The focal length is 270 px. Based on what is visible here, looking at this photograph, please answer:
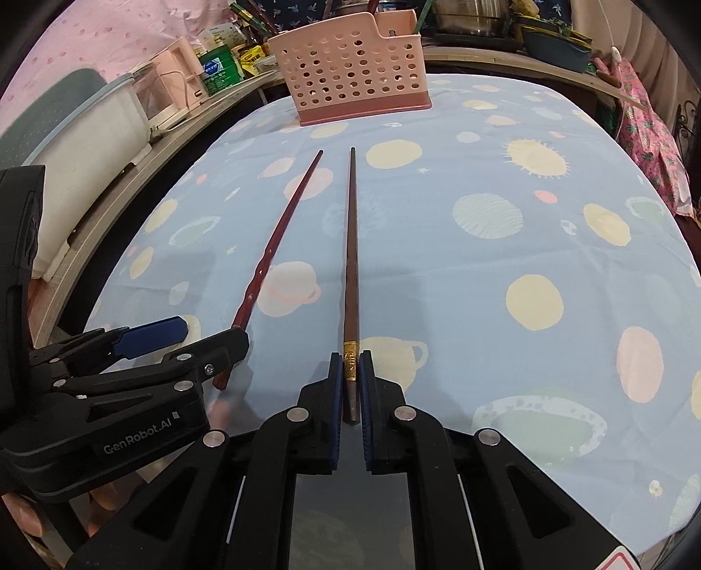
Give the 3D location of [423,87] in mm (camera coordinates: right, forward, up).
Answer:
(90, 263, 264)

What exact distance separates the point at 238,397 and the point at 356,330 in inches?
3.03

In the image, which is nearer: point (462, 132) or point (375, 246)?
point (375, 246)

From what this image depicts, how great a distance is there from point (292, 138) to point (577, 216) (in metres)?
0.329

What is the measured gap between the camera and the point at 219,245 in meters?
0.215

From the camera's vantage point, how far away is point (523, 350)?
0.367 feet

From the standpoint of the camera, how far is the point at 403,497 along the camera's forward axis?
0.091m

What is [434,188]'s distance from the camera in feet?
0.616

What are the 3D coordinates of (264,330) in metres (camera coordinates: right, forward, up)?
(-0.052, 0.155, -0.021)

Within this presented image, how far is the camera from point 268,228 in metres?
0.208

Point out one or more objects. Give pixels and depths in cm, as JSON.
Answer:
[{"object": "brown chopstick", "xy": [352, 263], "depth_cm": 16.3}]

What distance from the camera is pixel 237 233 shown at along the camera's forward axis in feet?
0.713

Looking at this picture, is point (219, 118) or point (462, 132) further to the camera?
point (219, 118)

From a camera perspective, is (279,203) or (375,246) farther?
(279,203)

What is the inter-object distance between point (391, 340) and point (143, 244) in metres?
0.338

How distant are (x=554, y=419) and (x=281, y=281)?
175 mm

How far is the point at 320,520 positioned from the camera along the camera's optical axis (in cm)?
9.1

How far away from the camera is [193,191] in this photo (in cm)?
30.5
